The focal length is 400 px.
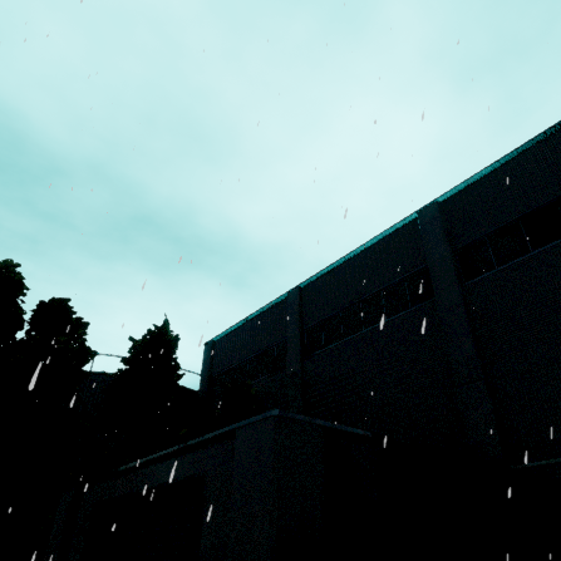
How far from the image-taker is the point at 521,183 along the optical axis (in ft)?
43.1

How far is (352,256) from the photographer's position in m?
18.5

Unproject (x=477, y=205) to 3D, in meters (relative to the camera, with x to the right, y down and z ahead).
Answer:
(7.19, -2.74, 14.19)

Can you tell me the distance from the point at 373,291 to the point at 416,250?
2.43 metres

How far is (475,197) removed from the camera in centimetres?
1441

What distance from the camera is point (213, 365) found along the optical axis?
24.6m

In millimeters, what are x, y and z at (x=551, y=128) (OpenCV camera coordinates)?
(8992, -5029, 12826)

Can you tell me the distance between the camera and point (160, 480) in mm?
7807

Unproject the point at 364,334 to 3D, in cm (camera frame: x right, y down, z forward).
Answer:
(345, 221, 1599)

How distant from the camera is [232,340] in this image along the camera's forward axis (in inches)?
945

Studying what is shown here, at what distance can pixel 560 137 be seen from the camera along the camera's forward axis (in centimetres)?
1269

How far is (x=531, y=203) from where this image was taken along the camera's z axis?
12537 millimetres

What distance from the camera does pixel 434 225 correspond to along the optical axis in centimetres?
1511

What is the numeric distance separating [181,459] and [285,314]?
13638mm

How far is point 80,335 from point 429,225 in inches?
574
